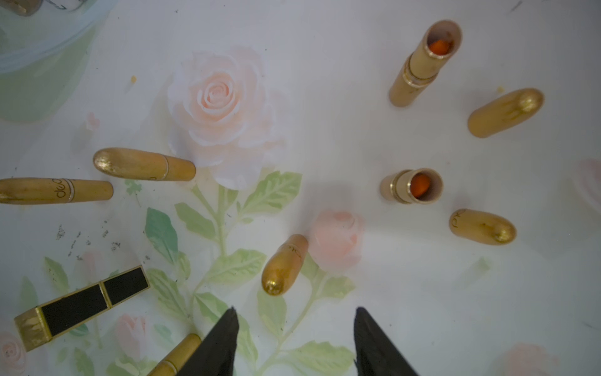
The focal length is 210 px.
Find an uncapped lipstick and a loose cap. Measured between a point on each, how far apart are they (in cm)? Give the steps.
Uncapped lipstick: at (412, 187), depth ≈ 10.6 cm
Loose cap: at (483, 227), depth ≈ 12.4 cm
Gap across the image ≈ 5.5 cm
Depth gap = 12.4 − 10.6 = 1.8 cm
Total distance = √(gap across the image² + depth gap²) = √(5.5² + 1.8²) = 5.8 cm
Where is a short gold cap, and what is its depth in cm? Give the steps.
Position in the image: (284, 263)
Opposite edges: (272, 256), (298, 274)
Apparent size = √((298 − 272)² + (274 − 256)²) = 32 px
Physical size ≈ 1.7 cm
Distance = focal length × physical size ÷ apparent size = 210 × 1.7 ÷ 32 = 11.2 cm
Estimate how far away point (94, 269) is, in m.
0.218
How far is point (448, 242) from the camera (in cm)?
15.5
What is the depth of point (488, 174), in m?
0.148
